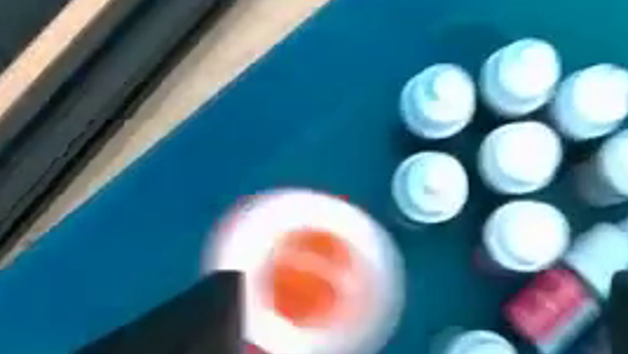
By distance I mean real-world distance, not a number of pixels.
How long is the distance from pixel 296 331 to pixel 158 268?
3.44 inches

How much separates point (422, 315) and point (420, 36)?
0.254 feet

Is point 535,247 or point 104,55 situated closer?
point 535,247

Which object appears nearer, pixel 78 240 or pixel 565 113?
pixel 78 240

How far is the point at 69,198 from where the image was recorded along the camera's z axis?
0.712ft

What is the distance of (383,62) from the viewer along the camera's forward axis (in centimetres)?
20.9

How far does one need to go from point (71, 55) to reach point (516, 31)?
0.119m

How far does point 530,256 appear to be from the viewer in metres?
0.177

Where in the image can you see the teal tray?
(69, 289)

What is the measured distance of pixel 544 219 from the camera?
176 mm

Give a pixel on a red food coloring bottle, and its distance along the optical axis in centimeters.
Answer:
(554, 308), 19.5 centimeters

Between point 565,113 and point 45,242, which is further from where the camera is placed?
point 565,113

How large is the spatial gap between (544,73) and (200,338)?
0.401ft

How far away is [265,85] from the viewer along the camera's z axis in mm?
167

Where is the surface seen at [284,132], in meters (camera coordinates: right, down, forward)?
(-0.008, -0.012, 0.210)

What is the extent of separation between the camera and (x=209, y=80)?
0.223 m

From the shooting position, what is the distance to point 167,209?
0.186 meters

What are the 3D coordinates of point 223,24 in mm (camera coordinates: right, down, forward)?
(-26, -45, 225)

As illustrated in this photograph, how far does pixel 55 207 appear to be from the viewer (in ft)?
0.711
